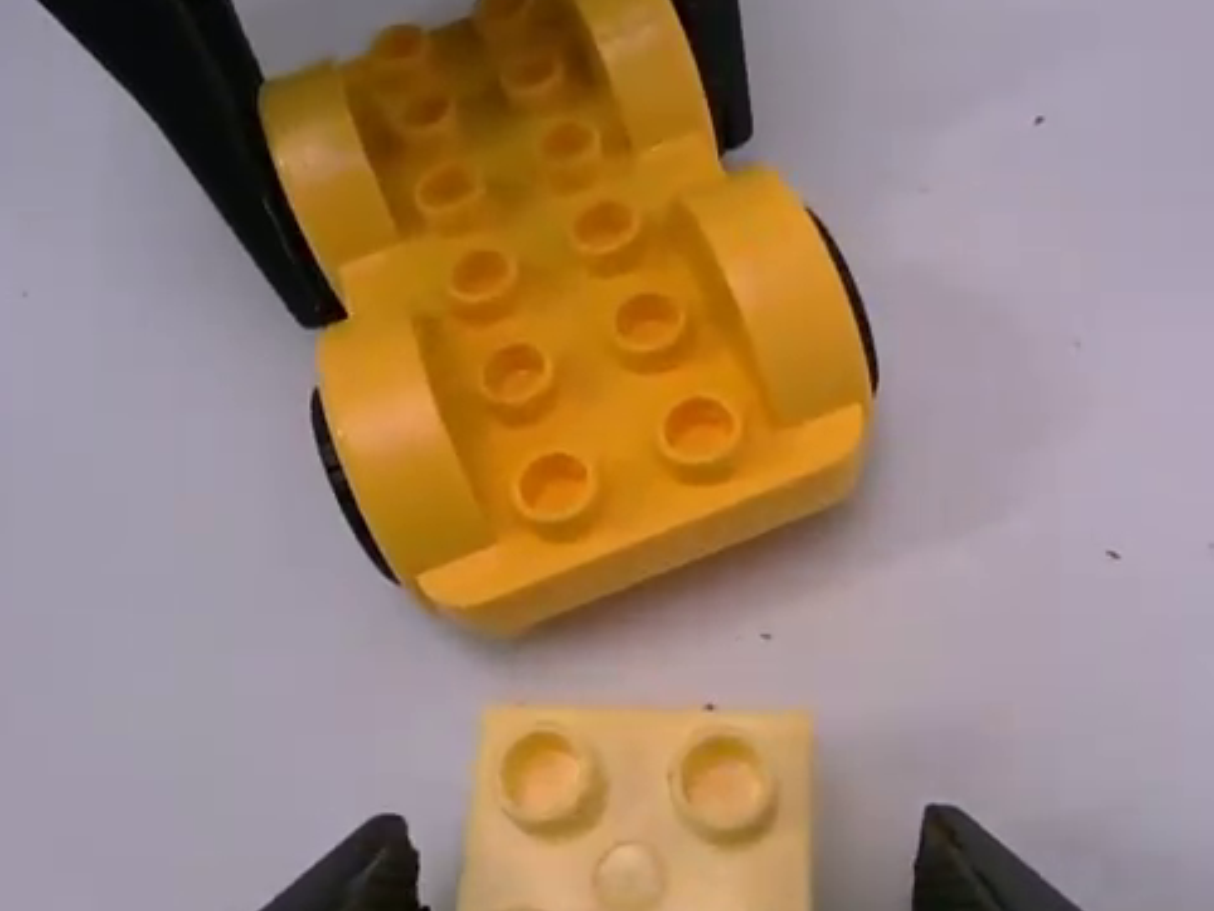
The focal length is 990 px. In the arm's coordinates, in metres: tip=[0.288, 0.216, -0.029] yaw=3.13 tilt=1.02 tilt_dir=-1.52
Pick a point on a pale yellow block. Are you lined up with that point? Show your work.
Pale yellow block: at (635, 879)
Going straight down, the gripper lands at: (667, 866)
Offset right in the picture ~ -0.002 m
Offset up in the picture ~ -0.002 m
Picture right, in the arm's axes = (cos(yaw), sin(yaw)) = (cos(3.13), sin(3.13)) = (-1.000, 0.012)
Picture up, in the arm's axes = (-sin(yaw), cos(yaw)) = (-0.012, -1.000)
Move = offset right * picture right + offset up * picture up = -0.002 * (-1.000, 0.012) + (-0.002) * (-0.012, -1.000) = (0.002, 0.002) m
New position = tip + move = (0.288, 0.216) + (0.002, 0.002) = (0.290, 0.218) m
Length of the move = sqrt(0.002**2 + 0.002**2) = 0.003 m
Lined up (within 0.02 m)? 0.003 < 0.02, so yes
